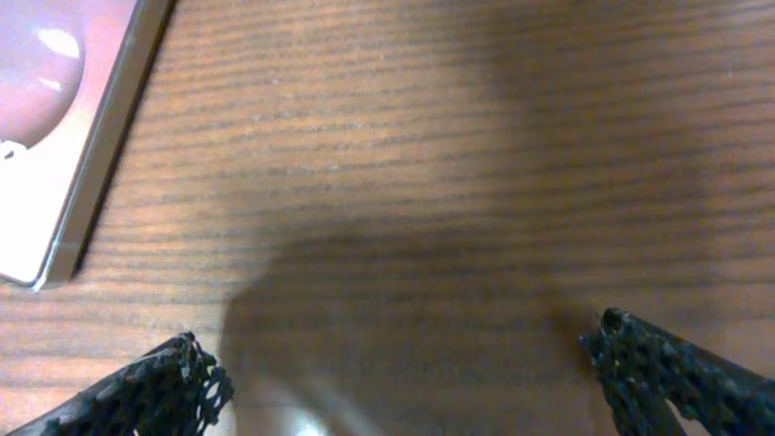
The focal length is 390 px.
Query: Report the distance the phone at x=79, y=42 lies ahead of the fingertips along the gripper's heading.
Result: 1.9 inches.
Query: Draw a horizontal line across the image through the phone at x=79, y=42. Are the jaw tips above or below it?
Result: Below.
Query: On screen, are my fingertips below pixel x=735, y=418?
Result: No.
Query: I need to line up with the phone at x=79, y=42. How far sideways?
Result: Left: 3.4 inches.
